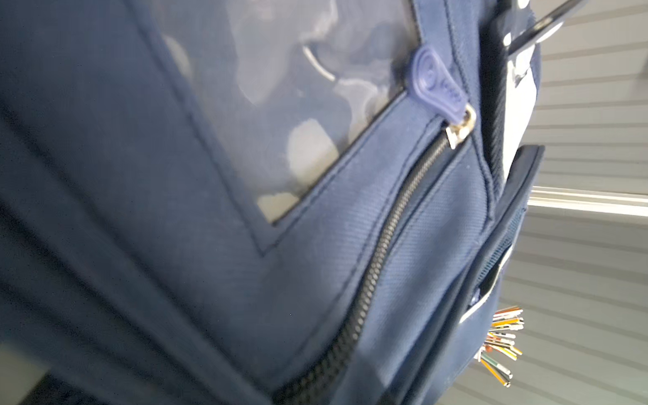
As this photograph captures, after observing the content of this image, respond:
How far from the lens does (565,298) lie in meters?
0.682

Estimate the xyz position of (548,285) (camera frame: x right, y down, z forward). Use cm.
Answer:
(54.9, 19.2, 70.8)

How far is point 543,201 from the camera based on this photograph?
78.3 cm

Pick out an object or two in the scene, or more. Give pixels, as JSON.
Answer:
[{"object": "clear window pocket", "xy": [278, 94]}]

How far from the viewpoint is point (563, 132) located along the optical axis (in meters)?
0.606

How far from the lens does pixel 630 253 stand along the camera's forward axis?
0.666 meters

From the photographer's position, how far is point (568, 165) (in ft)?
2.235

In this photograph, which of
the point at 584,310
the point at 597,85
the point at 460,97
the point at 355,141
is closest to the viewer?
the point at 355,141

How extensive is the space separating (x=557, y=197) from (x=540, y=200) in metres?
0.035

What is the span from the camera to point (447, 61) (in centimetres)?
8.6

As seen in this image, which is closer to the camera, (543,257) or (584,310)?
(584,310)

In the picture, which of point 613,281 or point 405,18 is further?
point 613,281

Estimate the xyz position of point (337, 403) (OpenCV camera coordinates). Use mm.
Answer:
(3, 41, 59)

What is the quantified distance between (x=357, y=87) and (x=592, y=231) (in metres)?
0.920

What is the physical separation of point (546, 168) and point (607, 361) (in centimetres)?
41.0

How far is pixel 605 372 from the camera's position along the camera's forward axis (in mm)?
604

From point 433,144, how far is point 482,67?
45 mm

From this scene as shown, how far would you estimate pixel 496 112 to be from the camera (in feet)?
0.352
